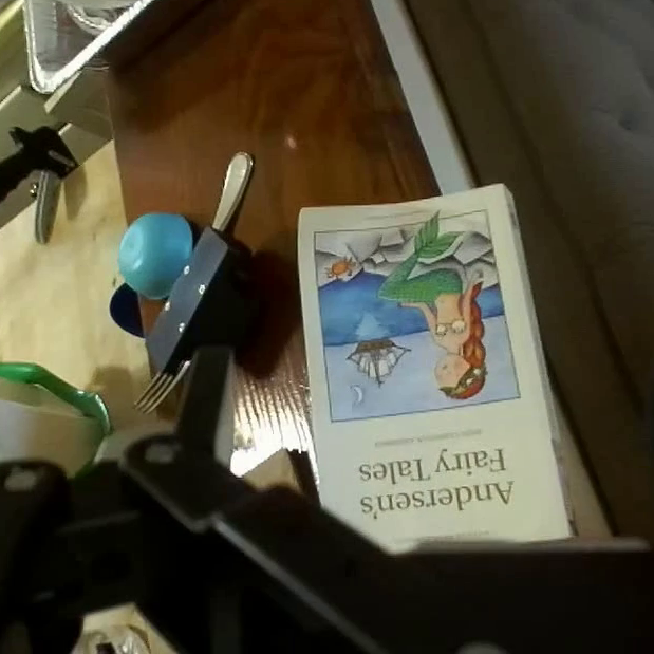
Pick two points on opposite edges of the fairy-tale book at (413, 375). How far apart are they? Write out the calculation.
Real span ≈ 13.3 cm
Edge pixels: (309, 389), (542, 359)
Apparent span = √((542 − 309)² + (389 − 359)²) = 235 px
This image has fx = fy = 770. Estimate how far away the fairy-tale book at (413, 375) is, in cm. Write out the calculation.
Distance = focal length × real span / apparent span = 770 × 13.3 / 235 = 43.6 cm
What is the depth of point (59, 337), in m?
1.02
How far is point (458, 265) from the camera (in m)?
0.45
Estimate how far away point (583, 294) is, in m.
0.81
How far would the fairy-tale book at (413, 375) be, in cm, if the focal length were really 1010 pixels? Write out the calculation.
Distance = focal length × real span / apparent span = 1010 × 13.3 / 235 = 57.2 cm
